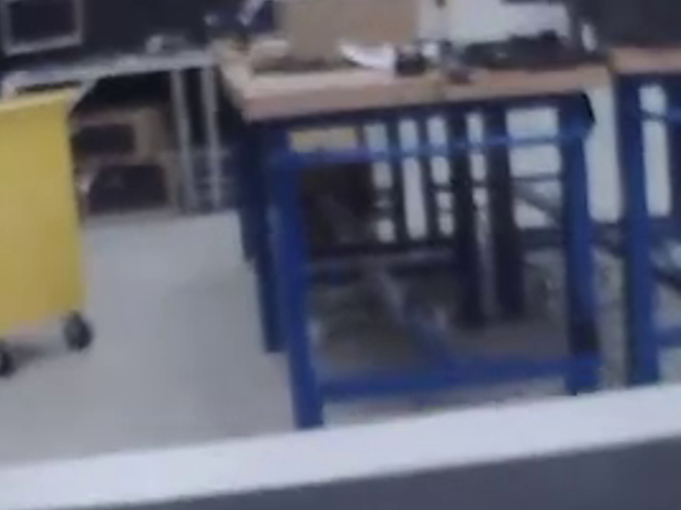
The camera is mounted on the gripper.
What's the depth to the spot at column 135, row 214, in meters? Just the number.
7.789

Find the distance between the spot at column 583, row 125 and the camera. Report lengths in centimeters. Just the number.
324.2

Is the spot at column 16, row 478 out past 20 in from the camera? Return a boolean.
True

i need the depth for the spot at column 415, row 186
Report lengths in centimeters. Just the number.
555.5

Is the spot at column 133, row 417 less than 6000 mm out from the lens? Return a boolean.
True

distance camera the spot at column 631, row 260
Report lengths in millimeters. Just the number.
3514

